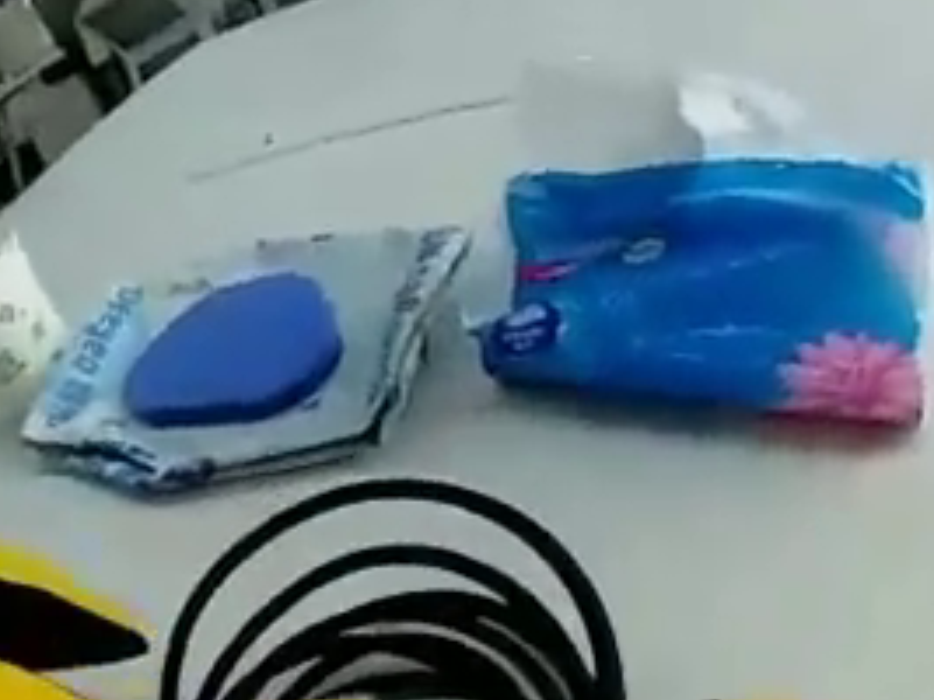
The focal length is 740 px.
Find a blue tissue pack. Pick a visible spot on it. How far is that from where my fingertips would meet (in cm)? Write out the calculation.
Where the fingertips would meet: at (584, 679), depth ≈ 12.8 cm
Blue tissue pack: at (757, 285), depth ≈ 19.9 cm
Forward = object depth - fingertip depth = 19.9 - 12.8 = 7.1 cm
Right of the fingertips ≈ 5.4 cm
Down from the fingertips ≈ -8.1 cm
Straight-line distance = √(forward² + right² + down²) = √(7.1² + 5.4² + (-8.1)²) = 12.0 cm
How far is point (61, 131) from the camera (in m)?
3.68
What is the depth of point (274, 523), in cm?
22.8
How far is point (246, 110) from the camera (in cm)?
63.3
